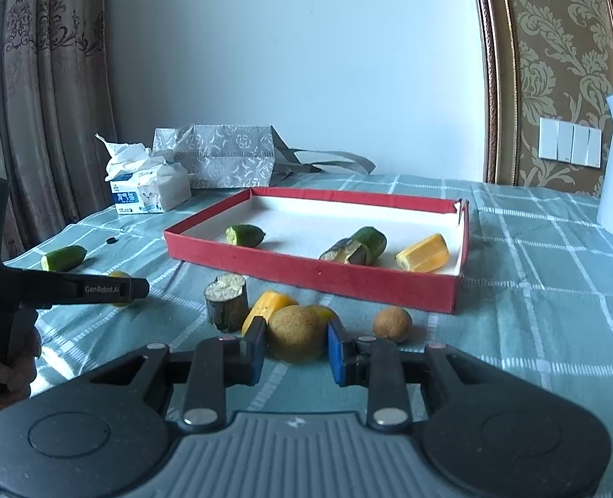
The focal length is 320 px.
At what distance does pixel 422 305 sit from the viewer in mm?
242

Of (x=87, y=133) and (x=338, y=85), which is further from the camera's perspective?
(x=87, y=133)

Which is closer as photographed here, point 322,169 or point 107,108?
point 322,169

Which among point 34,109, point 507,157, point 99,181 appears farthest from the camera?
point 99,181

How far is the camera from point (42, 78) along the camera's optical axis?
66.4 cm

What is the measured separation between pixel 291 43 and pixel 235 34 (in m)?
0.184

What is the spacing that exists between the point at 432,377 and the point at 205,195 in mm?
597

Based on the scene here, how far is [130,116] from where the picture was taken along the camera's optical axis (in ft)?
3.353

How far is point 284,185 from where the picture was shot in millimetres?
608

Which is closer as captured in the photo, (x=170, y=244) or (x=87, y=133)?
(x=170, y=244)

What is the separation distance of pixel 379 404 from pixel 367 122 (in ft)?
2.602

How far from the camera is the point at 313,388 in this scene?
18.9 centimetres

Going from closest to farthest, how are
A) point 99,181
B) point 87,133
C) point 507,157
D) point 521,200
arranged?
point 521,200, point 507,157, point 87,133, point 99,181

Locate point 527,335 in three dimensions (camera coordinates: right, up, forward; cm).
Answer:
(17.0, -6.6, 20.0)

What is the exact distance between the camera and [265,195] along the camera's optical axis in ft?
1.615

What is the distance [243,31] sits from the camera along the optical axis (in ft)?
2.488

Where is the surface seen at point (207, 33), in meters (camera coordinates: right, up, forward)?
(-0.297, 0.658, 0.793)

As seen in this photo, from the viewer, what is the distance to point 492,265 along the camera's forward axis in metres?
0.296

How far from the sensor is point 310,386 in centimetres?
19.0

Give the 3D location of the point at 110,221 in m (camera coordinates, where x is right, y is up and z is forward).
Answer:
(-0.367, 0.052, 0.527)

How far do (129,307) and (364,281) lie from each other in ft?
0.725

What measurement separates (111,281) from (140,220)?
0.358 m

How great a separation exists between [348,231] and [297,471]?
0.356 meters
